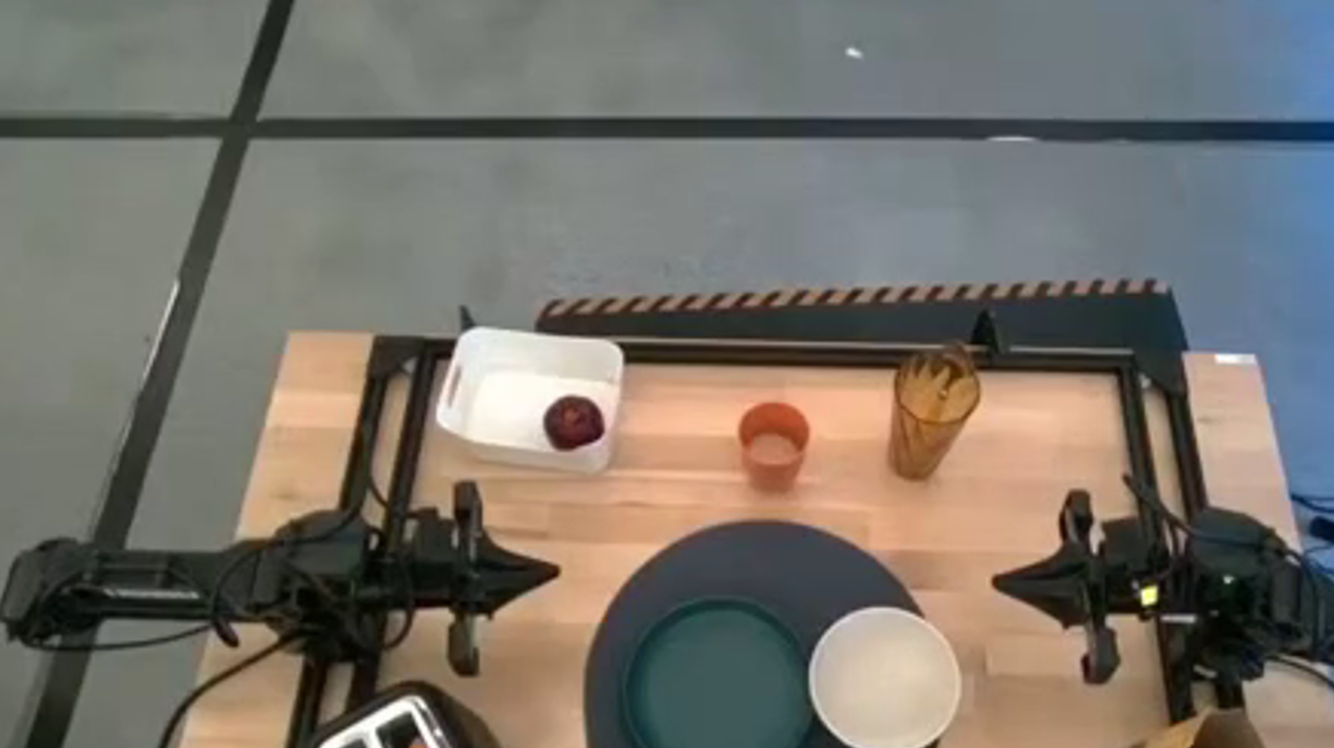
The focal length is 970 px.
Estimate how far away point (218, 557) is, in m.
0.87
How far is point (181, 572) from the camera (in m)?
0.86
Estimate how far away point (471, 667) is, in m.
0.85
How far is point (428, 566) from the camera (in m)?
0.83
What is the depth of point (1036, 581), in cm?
89.5
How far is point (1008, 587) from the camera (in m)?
0.91
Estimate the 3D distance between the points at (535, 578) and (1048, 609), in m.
0.48
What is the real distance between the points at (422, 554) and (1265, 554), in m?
0.70
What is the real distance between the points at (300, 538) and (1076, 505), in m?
0.69
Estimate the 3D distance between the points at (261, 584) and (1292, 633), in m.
0.91
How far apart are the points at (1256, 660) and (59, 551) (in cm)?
110.5
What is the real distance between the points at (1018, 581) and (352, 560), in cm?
58.4
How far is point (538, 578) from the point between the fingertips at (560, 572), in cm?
2.3
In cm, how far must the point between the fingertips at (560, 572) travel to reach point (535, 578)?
2.5
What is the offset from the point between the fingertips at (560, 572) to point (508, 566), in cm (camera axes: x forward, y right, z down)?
-1.2, -4.6, -0.6
